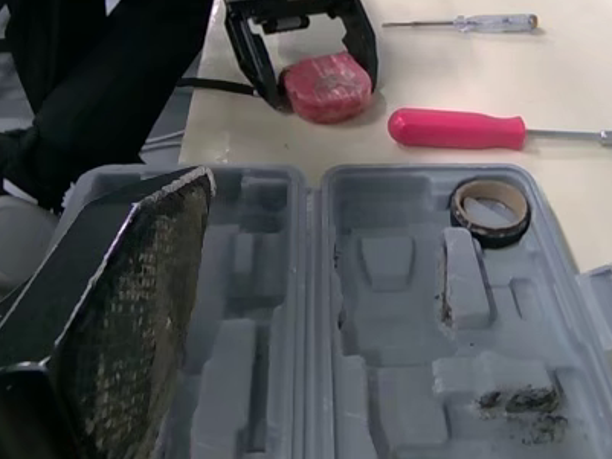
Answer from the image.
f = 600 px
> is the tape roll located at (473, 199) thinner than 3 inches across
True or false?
true
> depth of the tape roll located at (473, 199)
33.0 centimeters
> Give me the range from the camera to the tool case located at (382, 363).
24.8 centimeters
